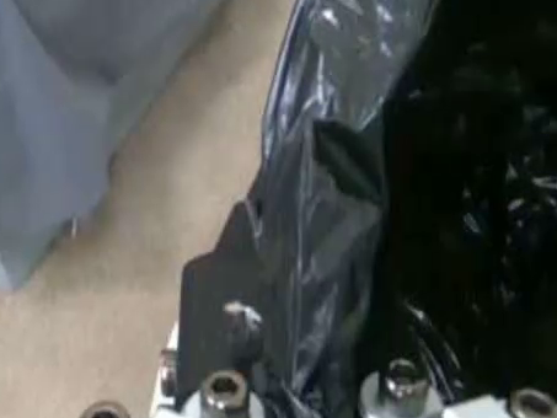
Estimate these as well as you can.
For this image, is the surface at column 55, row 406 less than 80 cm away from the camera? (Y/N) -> Y.
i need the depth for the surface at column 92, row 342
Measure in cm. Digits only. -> 53.6
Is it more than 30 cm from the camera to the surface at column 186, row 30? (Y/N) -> Y.
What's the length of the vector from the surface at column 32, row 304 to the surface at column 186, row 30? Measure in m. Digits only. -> 0.274
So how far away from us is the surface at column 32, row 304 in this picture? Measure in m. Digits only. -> 0.553
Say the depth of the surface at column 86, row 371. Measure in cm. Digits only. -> 52.1
